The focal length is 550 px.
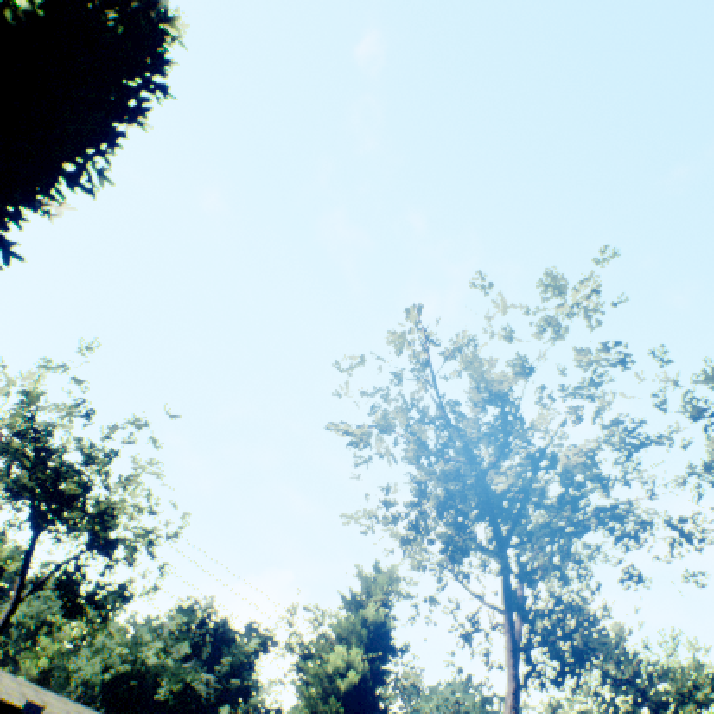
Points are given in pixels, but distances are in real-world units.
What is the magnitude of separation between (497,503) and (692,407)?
868 cm

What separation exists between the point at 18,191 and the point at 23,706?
48.8 metres

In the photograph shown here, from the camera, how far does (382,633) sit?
2995 centimetres

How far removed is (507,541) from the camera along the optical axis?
2154 cm

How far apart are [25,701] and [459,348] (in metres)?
48.1

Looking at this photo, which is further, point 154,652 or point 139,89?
point 154,652

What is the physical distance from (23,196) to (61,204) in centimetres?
176

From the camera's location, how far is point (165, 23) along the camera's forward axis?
18.6 meters

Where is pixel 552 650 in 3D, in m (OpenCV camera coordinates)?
(9.02, 13.49, 22.95)

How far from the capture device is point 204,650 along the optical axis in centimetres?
6846

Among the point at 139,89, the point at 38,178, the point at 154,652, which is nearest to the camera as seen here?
the point at 38,178

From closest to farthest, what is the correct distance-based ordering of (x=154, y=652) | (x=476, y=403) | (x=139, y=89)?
(x=139, y=89) < (x=476, y=403) < (x=154, y=652)

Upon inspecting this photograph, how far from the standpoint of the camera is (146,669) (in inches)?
2569

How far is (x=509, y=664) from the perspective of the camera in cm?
1905

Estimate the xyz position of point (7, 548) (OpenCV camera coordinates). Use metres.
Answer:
(-49.11, 28.15, 82.30)

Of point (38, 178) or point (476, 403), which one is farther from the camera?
point (476, 403)

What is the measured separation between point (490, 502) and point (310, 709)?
1656 cm

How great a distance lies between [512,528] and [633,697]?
3075 cm

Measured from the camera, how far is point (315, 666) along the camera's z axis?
30.0 m

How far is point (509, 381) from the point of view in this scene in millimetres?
21078

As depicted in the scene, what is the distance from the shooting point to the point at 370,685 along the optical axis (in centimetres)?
2743

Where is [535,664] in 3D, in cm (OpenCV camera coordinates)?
(788, 1353, 2199)
